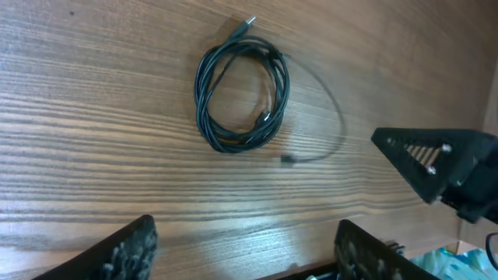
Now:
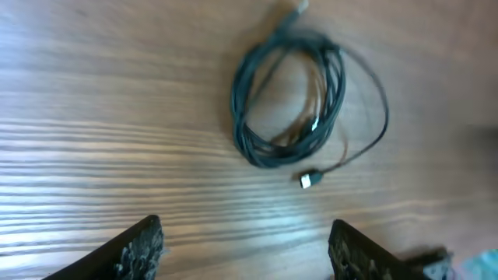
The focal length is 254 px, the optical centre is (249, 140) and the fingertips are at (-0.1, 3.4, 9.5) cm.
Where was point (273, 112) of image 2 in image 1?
[230, 105]
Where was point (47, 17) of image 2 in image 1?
[41, 14]
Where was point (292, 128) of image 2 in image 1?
[247, 120]
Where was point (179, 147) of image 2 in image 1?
[150, 129]
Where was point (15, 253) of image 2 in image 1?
out of view
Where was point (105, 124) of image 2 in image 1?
[85, 104]
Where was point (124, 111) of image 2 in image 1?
[103, 94]
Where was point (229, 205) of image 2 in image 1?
[194, 186]
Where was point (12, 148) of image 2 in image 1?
[1, 119]
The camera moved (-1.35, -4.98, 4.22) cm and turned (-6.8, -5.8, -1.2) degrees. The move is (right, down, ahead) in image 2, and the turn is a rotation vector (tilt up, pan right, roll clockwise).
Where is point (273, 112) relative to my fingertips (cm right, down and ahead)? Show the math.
In image 1: (230, 105)
Lens distortion: small
Corrected for the turn = (230, 105) rotated by (6.8, 5.8, 1.2) degrees = (257, 74)
Disparity in y = 74 - 112 = -38 px
Pixels from centre = 74 - 140 = -66 px
Depth = (focal length × move down - pixels from centre × move ahead) / disparity = (254 × (-4.98) - (-66) × 4.22) / (-38) = (-1264.92 - (-278.52)) / (-38) = -986.4 / (-38) = 26.0 cm
Right of the camera = (x - centre x) × depth / focal length = (273 - 249) × 26.0 / 254 = 2.5 cm
Down from the camera = (y - centre y) × depth / focal length = (112 - 140) × 26.0 / 254 = -2.9 cm
Offset = (right, down, depth) - fingertips = (2.5, -2.9, 26.0) - (-0.1, 3.4, 9.5) = (2.6, -6.3, 16.5) cm
Is that point where the fingertips would close? no
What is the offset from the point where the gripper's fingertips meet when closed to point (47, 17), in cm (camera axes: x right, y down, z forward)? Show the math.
In image 1: (41, 14)
Lens distortion: small
Corrected for the turn = (41, 14) rotated by (6.8, 5.8, 1.2) degrees = (72, -19)
Disparity in y = -19 - 17 = -36 px
Pixels from centre = -19 - 140 = -159 px
Depth = (focal length × move down - pixels from centre × move ahead) / disparity = (254 × (-4.98) - (-159) × 4.22) / (-36) = (-1264.92 - (-670.98)) / (-36) = -593.94 / (-36) = 16.5 cm
Right of the camera ≈ -13.4 cm
Down from the camera ≈ -8.1 cm
Offset = (right, down, depth) - fingertips = (-13.4, -8.1, 16.5) - (-0.1, 3.4, 9.5) = (-13.3, -11.5, 7.0) cm
Is that point where the fingertips would close? no
